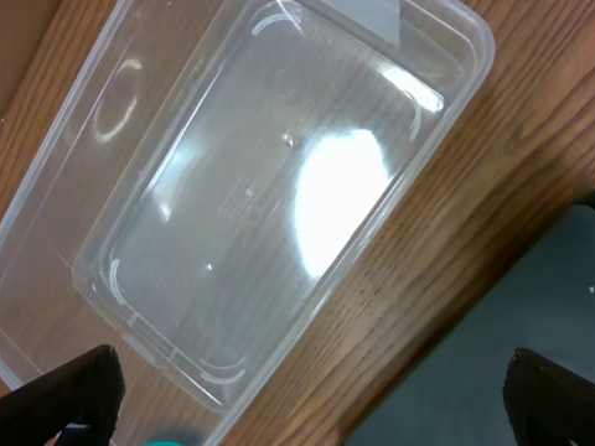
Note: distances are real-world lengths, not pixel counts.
Operator: How far is the point at (389, 197) to the point at (446, 119)? Tell me briefly.
Robot: Best guess: 10.6 cm.
Operator: How far is the point at (72, 203) to the point at (489, 102)? Tell me briefly.
Robot: Best guess: 30.3 cm.
Operator: How far is the point at (269, 332) to the point at (228, 333)? Tell me briefly.
Robot: Best guess: 3.5 cm.
Operator: Estimate depth: the point at (489, 102). Tell me briefly.
Robot: Close to 26.6 cm.
Operator: Tell me how far into the scene the point at (446, 119) sits, measured from the camera. Tell me briefly.
Robot: Estimated at 18.5 cm.
Operator: Which one is farther, camera-wise: the point at (144, 22) or the point at (269, 332)? Tell me briefly.
Robot: The point at (269, 332), by depth.
